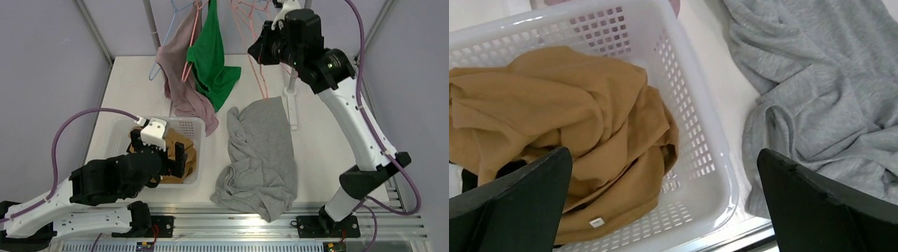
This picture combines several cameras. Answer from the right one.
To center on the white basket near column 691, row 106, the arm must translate right.
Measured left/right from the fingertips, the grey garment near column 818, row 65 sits 7.5 inches to the right.
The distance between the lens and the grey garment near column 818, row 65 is 16.2 inches.
